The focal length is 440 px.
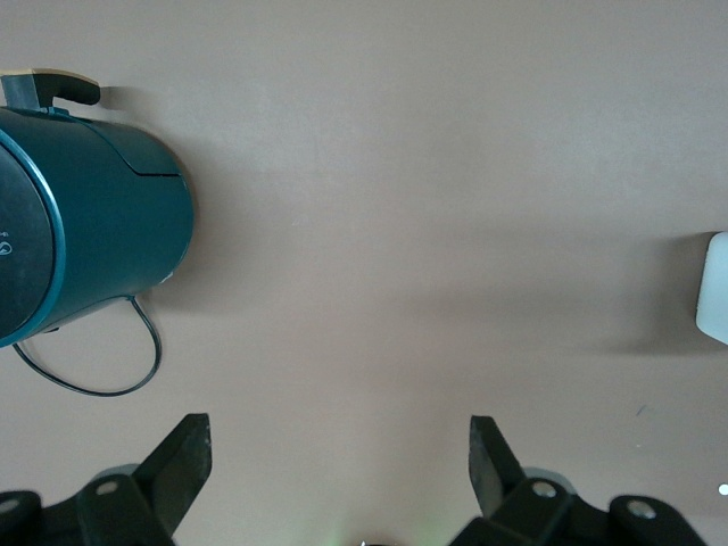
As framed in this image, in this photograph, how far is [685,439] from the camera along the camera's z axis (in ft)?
2.11

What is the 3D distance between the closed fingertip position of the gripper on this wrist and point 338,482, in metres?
0.58

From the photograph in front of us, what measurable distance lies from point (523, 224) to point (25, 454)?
2.744ft

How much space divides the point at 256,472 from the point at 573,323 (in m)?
0.53

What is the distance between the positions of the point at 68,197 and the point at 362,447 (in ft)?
1.66

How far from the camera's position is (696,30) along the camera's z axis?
1.752 feet

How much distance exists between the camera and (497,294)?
0.61 m

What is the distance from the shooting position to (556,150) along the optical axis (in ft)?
1.87

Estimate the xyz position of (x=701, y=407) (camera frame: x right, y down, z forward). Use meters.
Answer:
(0.484, 0.188, 0.633)

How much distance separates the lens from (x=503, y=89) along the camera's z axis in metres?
0.56

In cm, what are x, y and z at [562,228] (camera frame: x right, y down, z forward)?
(26.1, -6.7, 58.9)

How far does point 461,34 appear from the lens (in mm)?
545

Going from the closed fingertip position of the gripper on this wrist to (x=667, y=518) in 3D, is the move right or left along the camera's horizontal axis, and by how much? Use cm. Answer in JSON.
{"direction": "right", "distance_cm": 7.4}

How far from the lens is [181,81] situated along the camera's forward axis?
0.57 m

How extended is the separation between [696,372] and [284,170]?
644 mm

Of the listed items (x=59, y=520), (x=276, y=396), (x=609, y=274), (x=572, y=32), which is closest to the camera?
(x=59, y=520)

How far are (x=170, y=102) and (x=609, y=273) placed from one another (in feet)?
2.07

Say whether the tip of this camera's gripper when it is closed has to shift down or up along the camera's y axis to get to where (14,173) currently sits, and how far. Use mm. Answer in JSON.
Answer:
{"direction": "up", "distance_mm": 144}

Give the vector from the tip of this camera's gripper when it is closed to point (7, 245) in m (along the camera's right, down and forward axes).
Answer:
(-0.280, -0.089, 0.189)

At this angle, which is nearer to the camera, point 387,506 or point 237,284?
point 237,284

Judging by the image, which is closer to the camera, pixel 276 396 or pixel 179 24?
pixel 179 24

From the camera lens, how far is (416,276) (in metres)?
0.61

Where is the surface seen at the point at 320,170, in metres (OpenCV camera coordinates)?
(-0.063, -0.143, 0.586)

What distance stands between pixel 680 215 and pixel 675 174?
0.180 ft

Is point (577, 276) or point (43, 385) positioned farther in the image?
point (43, 385)

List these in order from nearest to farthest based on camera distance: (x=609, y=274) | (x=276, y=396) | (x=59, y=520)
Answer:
(x=59, y=520) < (x=609, y=274) < (x=276, y=396)

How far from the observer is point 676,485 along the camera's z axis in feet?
2.17
